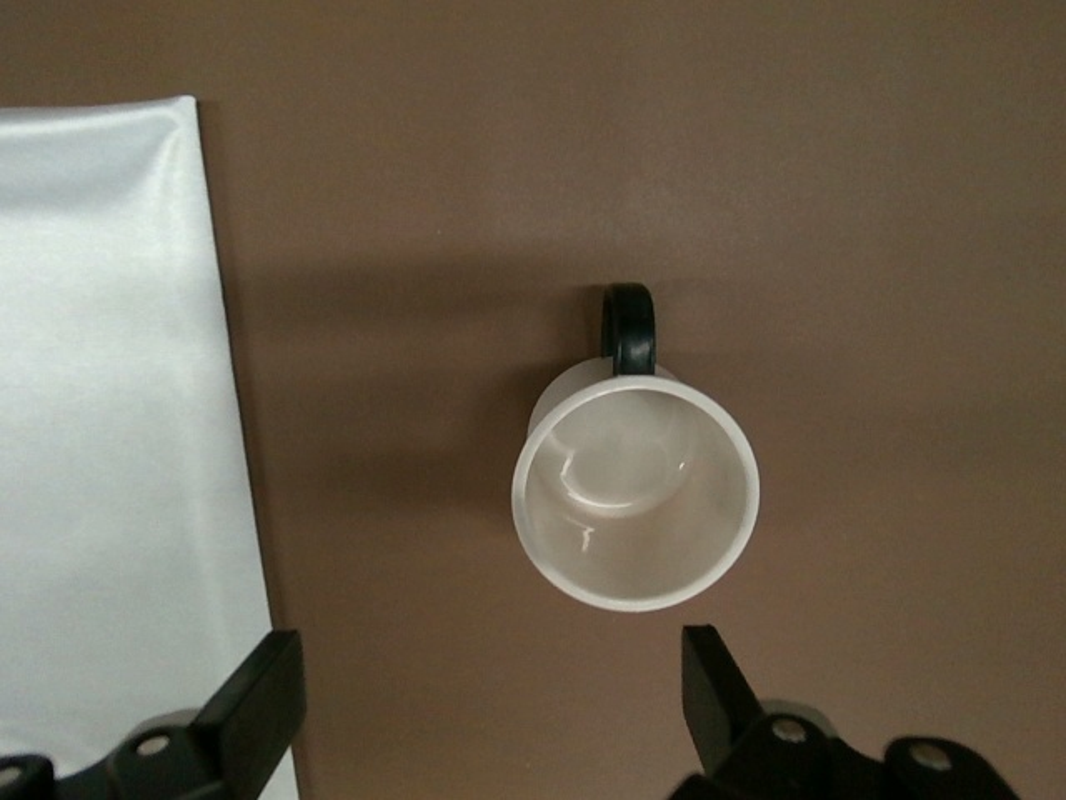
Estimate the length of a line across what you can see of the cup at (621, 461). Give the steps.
Real size ~ 9.2 cm
Opposite edges: (518, 531), (713, 400)
Size in the image = sqrt((713 - 518)**2 + (531 - 400)**2) = 235 px
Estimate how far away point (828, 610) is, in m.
0.35
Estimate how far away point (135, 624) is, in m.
0.36
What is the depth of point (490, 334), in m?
0.32
